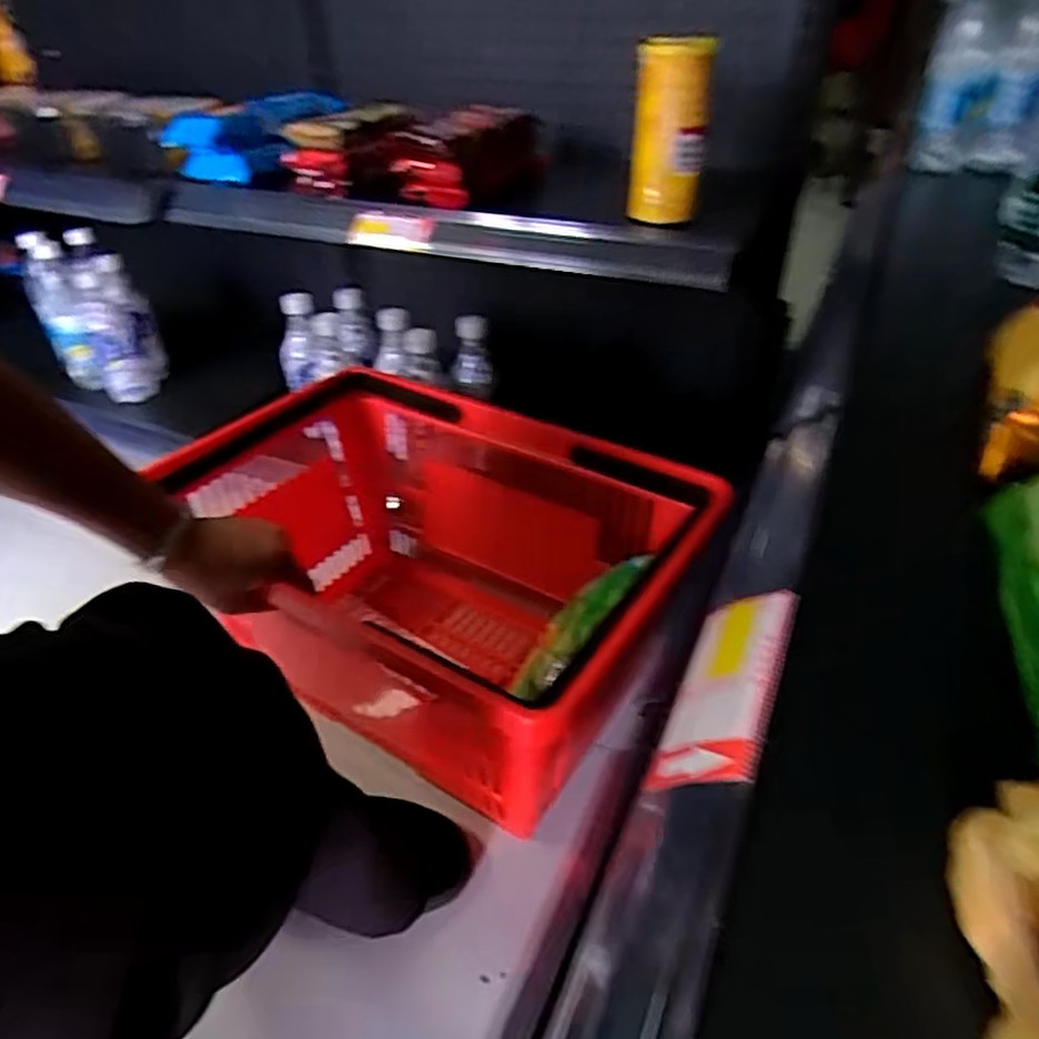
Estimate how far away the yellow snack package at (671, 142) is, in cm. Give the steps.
Edge pixels: (677, 35), (664, 226)
Physical size ≈ 18.1 cm
Size in pixels = √((677 − 664)² + (226 − 35)²) = 191 px
Focal length ≈ 710 px
Depth = focal length × physical size ÷ size in pixels = 710 × 18.1 ÷ 191 = 67.3 cm
